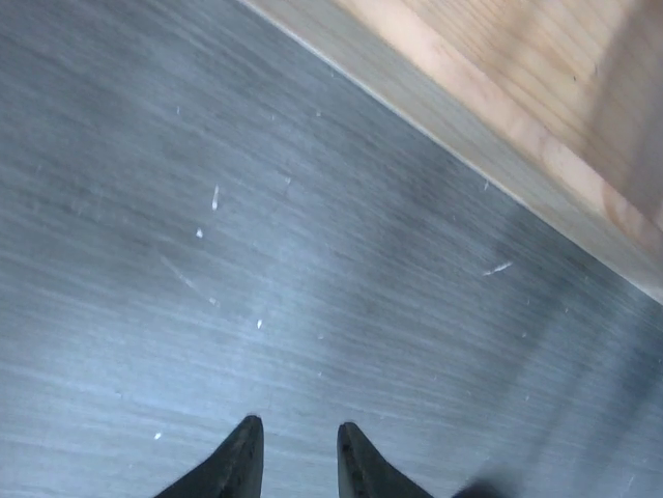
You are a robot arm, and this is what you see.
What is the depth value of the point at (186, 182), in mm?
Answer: 197 mm.
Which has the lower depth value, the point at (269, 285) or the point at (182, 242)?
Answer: The point at (182, 242).
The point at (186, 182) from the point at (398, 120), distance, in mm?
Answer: 111 mm.
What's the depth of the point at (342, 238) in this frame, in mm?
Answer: 250 mm.
